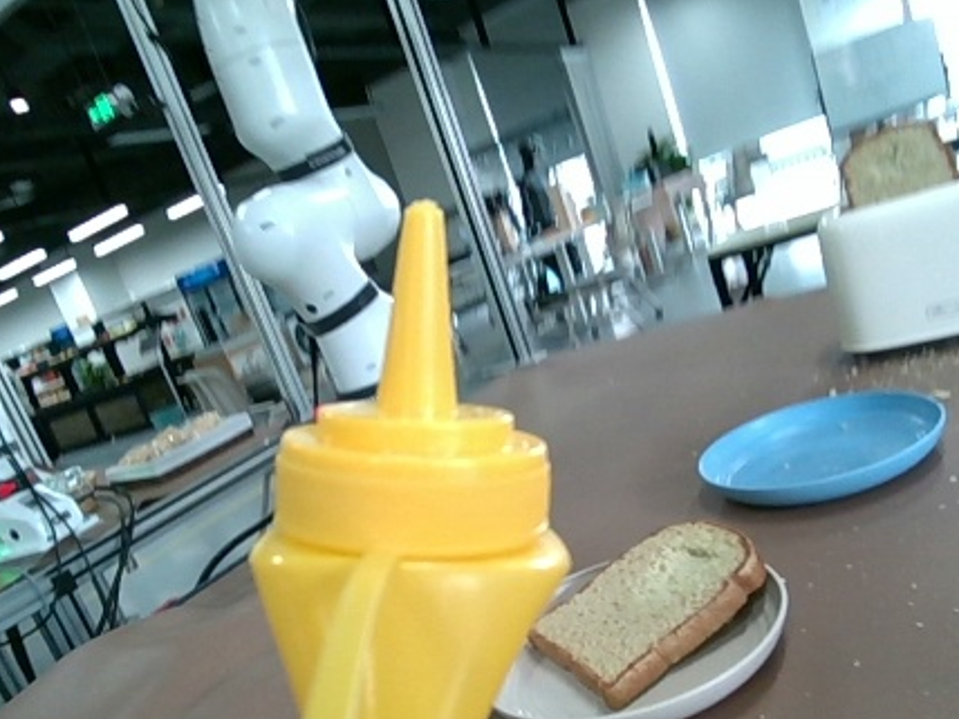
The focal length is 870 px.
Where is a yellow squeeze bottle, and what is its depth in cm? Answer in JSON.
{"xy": [411, 558], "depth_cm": 11.9}
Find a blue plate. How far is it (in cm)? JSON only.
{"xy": [834, 446], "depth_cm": 74.8}
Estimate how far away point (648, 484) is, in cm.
83.0
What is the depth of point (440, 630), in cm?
11.9
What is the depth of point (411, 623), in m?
0.118
